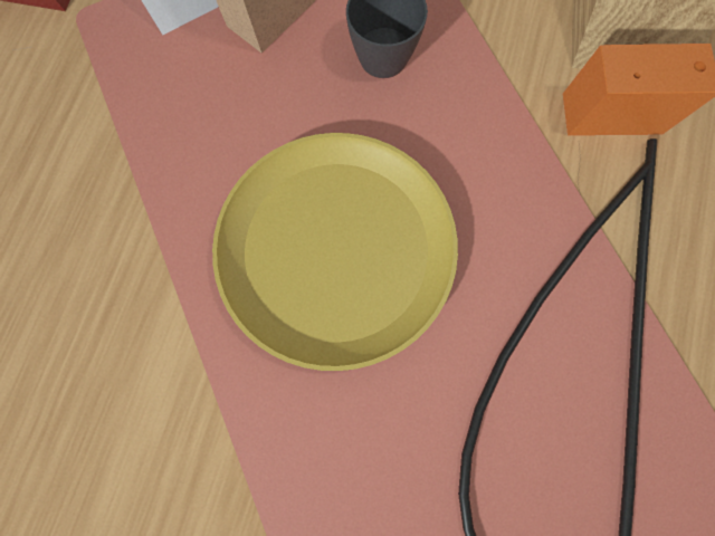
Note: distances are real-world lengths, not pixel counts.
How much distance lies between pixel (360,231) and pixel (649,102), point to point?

7.7 inches.

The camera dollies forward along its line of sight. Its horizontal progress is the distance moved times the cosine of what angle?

78°.

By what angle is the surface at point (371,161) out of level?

34°.

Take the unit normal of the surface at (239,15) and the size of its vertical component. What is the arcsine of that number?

0°.

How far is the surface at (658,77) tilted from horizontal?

0°.

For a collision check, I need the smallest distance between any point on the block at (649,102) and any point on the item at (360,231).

4.2 inches.

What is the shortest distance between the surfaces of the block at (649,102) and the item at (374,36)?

4.2 inches.

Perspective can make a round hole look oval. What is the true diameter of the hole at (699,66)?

0.3 inches.

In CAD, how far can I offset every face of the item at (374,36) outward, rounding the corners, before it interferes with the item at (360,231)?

2.0 inches.

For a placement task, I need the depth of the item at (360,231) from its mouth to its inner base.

0.5 inches.

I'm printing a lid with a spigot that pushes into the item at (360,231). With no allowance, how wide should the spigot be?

5.9 inches.

